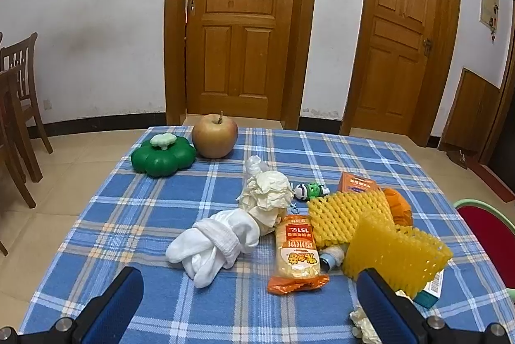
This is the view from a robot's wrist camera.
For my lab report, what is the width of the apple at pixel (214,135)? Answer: 70 millimeters
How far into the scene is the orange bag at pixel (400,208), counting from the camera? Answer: 227 millimeters
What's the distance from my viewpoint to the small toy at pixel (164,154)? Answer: 333 millimeters
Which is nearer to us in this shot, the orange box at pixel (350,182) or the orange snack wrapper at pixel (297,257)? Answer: the orange snack wrapper
